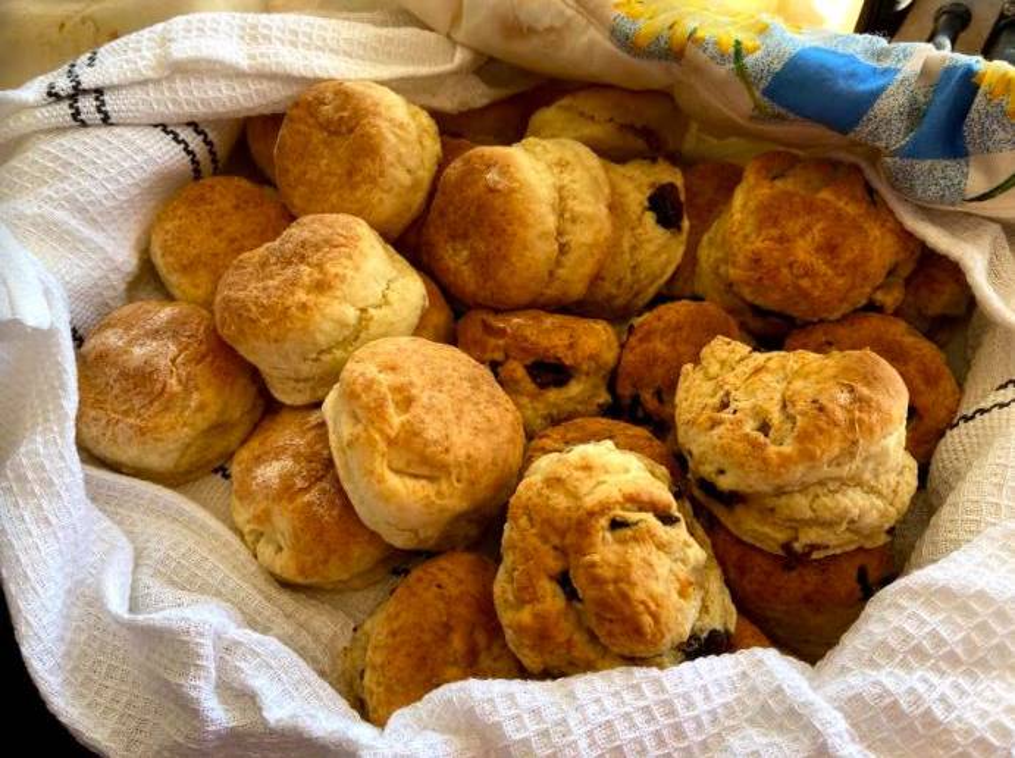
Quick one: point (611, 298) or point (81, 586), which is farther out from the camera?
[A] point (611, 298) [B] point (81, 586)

A

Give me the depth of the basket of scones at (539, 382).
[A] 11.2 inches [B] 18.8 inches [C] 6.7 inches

B

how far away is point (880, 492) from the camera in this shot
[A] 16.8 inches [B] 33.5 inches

A

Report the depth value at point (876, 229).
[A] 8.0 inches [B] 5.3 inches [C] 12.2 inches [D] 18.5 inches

D

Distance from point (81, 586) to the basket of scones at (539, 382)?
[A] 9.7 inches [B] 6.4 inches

B

